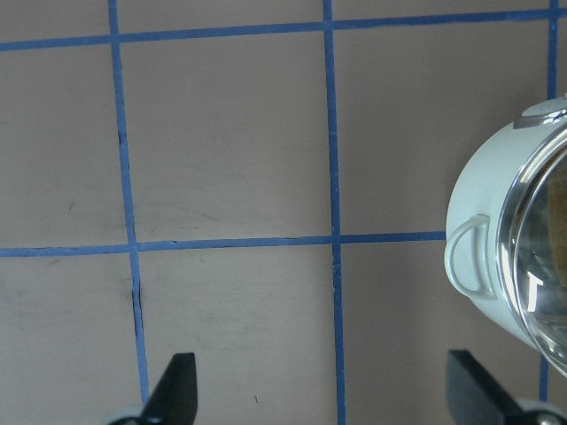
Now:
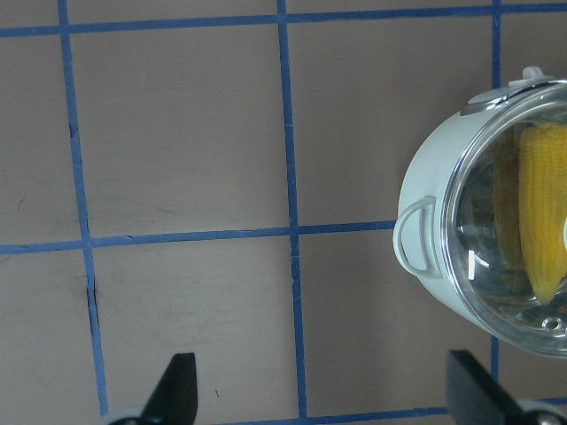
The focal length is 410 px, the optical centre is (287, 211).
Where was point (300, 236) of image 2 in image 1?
[342, 245]
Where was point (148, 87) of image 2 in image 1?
[194, 95]
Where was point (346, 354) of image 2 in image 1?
[387, 366]
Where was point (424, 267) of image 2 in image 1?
[476, 287]
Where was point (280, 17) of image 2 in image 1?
[326, 24]
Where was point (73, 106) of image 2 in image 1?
[122, 114]
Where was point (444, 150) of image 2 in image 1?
[498, 163]
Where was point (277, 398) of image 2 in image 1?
[315, 407]
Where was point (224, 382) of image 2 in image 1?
[263, 388]
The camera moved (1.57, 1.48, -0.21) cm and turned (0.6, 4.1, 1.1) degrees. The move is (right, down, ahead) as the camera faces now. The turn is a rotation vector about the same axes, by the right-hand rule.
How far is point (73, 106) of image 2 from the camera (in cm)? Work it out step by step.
Match in image 1: (122, 114)
Lens distortion: small
Corrected for the turn = (122, 114) rotated by (-0.6, -4.1, -1.1) degrees = (85, 119)
Parallax in y = 119 - 106 = 13 px
Pixels from centre = 119 - 211 = -92 px
Depth = (focal length * move down - pixels from centre * move ahead) / parallax = (410 * 1.48 - (-92) * (-0.21)) / 13 = (606.8 - 19.32) / 13 = 587.48 / 13 = 45.2 cm
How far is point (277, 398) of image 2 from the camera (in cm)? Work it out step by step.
Match in image 1: (315, 407)
Lens distortion: small
Corrected for the turn = (315, 407) rotated by (-0.6, -4.1, -1.1) degrees = (289, 411)
Parallax in y = 411 - 398 = 13 px
Pixels from centre = 411 - 211 = 200 px
Depth = (focal length * move down - pixels from centre * move ahead) / parallax = (410 * 1.48 - 200 * (-0.21)) / 13 = (606.8 - (-42)) / 13 = 648.8 / 13 = 49.9 cm
